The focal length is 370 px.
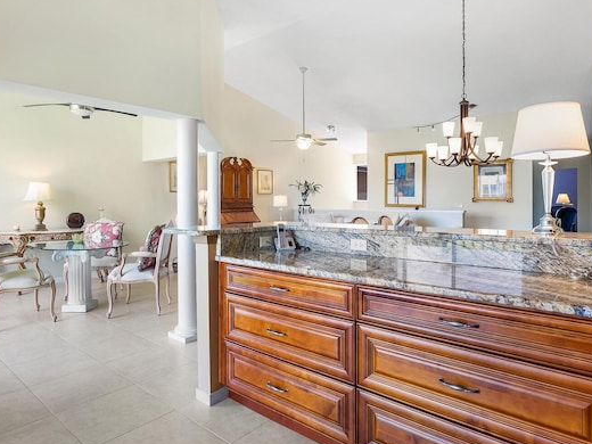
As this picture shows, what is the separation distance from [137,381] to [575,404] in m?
2.63

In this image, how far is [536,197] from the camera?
24.9ft

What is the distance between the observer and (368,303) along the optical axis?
1787mm

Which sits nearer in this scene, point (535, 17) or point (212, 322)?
point (212, 322)

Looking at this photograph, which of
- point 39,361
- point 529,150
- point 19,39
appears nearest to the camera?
point 529,150

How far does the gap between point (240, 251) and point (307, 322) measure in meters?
0.79

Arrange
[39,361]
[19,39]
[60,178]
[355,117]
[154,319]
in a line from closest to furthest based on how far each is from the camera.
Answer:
[19,39] < [39,361] < [154,319] < [60,178] < [355,117]

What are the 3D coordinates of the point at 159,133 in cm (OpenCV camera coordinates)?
(-241, -157, 642)

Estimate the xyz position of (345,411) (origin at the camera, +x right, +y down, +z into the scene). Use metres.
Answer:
(0.24, 0.93, 1.91)

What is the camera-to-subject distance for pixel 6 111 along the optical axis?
5.16 meters

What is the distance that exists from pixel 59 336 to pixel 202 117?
257 cm

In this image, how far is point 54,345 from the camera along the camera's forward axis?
342 cm

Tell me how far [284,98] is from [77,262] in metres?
5.32

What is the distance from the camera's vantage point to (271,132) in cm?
880

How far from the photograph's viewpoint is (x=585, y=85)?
578 centimetres

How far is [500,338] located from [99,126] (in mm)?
6625

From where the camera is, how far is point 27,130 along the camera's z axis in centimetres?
538

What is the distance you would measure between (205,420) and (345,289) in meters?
1.26

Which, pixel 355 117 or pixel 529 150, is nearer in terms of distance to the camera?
pixel 529 150

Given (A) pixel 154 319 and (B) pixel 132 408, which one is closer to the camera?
(B) pixel 132 408

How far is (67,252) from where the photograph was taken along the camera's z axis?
4.25 meters

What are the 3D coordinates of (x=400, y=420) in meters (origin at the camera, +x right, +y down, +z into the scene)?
(0.46, 0.88, 1.74)

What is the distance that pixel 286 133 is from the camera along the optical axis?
9.21 meters
